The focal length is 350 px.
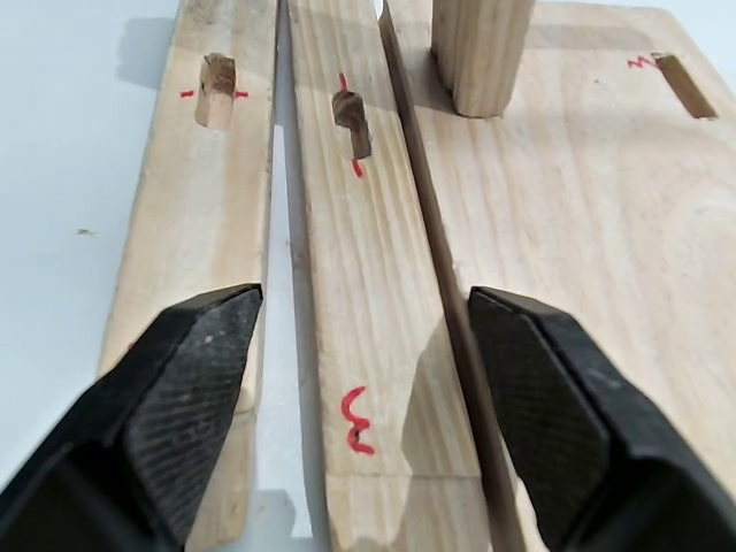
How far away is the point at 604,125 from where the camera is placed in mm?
138

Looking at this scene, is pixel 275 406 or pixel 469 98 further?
pixel 469 98

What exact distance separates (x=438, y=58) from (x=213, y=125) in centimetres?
8.9

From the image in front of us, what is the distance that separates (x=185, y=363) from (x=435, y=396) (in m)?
0.06

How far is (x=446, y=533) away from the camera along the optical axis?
0.250ft

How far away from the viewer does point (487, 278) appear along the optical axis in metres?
0.10

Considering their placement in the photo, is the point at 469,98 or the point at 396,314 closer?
the point at 396,314

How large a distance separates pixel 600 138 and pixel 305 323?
0.431 ft

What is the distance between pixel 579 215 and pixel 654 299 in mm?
33

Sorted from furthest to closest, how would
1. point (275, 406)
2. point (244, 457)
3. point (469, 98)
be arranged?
point (469, 98) → point (275, 406) → point (244, 457)

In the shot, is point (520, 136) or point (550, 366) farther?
point (520, 136)

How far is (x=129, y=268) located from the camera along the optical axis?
95mm

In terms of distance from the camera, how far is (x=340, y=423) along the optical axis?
0.288 feet

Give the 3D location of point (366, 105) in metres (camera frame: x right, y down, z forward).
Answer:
(0.000, -0.070, 0.136)

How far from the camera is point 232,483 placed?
78 mm

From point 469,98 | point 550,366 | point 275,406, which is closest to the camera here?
point 550,366

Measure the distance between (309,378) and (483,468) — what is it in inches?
2.12

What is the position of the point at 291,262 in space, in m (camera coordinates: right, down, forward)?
(-0.027, -0.008, 0.123)

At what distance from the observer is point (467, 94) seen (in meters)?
0.13

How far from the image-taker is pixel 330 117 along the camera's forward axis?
0.432 ft

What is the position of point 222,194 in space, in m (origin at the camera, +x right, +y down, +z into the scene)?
(-0.045, -0.028, 0.109)

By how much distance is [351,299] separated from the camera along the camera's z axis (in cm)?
9.7

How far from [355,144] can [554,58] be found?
0.336ft
